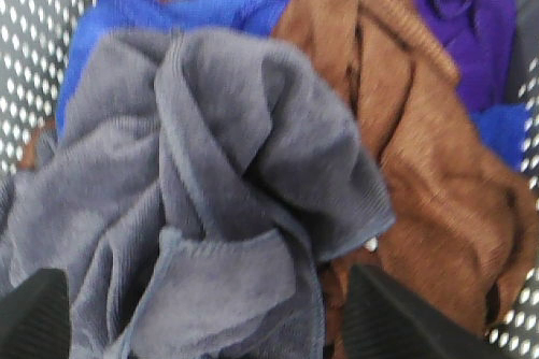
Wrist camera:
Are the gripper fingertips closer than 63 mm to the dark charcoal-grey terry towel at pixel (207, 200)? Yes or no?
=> No
